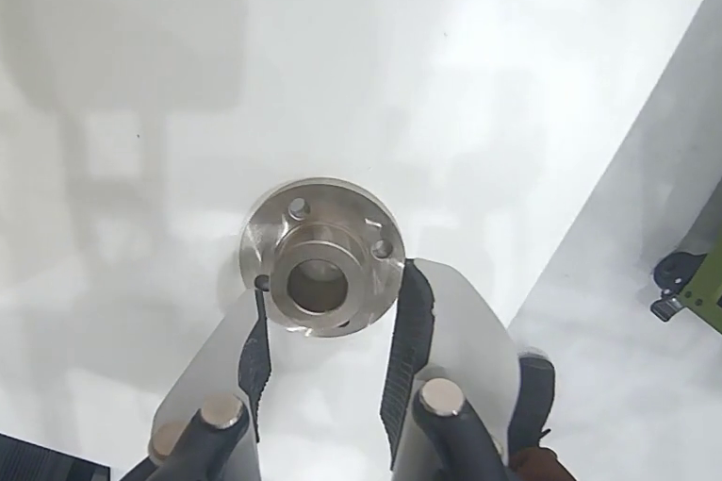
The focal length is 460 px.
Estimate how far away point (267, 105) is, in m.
0.13
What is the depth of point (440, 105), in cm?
13.0
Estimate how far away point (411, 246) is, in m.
0.15
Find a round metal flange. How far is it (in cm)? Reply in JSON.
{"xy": [326, 243], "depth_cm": 13.2}
